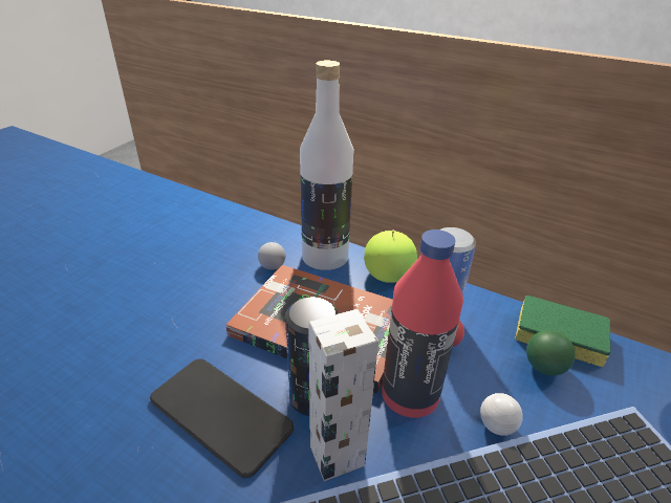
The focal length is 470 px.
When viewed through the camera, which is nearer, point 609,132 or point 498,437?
point 498,437

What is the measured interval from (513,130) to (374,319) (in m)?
0.53

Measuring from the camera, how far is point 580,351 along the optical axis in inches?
23.11

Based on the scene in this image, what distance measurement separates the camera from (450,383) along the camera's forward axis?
0.56 m

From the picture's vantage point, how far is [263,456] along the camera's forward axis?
47.1 centimetres

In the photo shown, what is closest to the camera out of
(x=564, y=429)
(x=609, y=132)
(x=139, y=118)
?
(x=564, y=429)

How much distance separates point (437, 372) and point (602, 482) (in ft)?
0.60

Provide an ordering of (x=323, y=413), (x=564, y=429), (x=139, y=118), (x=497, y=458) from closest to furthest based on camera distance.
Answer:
(x=323, y=413) → (x=497, y=458) → (x=564, y=429) → (x=139, y=118)

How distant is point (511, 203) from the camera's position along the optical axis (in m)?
0.99

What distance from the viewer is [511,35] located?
246.4 cm

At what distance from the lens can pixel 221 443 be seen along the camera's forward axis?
48.1 cm

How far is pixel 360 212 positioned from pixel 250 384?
0.72m

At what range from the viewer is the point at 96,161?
103.4 cm

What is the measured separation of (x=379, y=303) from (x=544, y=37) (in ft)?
7.69

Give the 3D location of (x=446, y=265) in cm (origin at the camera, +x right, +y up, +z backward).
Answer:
(10.1, -1.3, -42.8)

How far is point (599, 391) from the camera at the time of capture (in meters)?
0.56

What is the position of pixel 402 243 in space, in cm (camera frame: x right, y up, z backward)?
(9.6, 1.1, -67.7)

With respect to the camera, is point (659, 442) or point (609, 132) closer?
point (659, 442)

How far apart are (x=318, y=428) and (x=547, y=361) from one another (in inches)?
11.36

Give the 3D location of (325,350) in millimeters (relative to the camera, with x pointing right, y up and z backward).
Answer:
(-8, -76, -359)

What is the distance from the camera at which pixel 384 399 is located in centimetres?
53.9

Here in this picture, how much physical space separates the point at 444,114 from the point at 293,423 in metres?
0.71
